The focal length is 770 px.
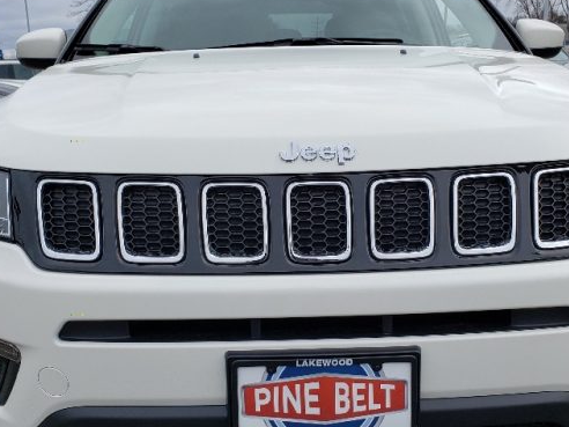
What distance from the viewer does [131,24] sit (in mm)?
2829

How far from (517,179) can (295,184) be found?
1.45 ft

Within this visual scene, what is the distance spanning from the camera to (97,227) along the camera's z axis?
1499mm

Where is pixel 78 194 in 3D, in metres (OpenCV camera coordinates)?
(-0.41, -0.04, 1.53)

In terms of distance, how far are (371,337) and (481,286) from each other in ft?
0.76

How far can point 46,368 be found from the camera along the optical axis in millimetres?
1507

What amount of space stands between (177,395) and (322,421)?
0.29 meters

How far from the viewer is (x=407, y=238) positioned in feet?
4.93

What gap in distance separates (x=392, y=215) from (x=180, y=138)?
1.46 ft

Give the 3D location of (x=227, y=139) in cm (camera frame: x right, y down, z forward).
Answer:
(-11, -14, 152)

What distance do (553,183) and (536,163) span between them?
6 cm

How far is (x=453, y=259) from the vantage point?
1.49 metres

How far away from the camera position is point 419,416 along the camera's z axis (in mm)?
1476

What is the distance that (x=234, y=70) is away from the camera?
6.81ft

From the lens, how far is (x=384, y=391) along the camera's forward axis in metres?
1.46

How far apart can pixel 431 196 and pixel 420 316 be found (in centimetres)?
24

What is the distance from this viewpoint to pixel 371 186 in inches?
59.0

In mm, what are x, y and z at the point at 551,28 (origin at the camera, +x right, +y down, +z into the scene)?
(970, -671, 2801)
